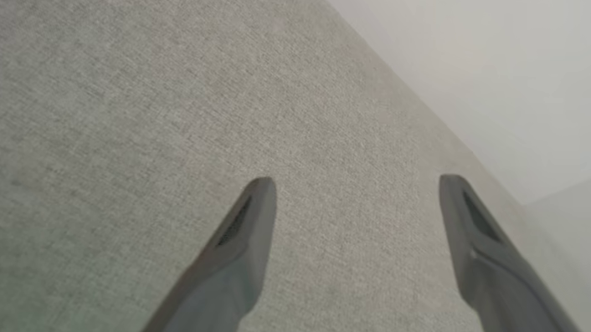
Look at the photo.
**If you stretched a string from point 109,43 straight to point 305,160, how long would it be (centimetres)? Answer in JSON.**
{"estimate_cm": 11.1}

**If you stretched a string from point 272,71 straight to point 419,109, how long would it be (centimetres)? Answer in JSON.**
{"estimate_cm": 18.5}

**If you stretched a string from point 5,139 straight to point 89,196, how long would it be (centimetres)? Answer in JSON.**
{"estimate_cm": 3.3}

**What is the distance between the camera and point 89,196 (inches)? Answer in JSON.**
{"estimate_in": 6.5}

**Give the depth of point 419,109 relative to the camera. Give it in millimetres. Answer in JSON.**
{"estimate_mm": 383}

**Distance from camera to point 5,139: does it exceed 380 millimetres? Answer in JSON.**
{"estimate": false}

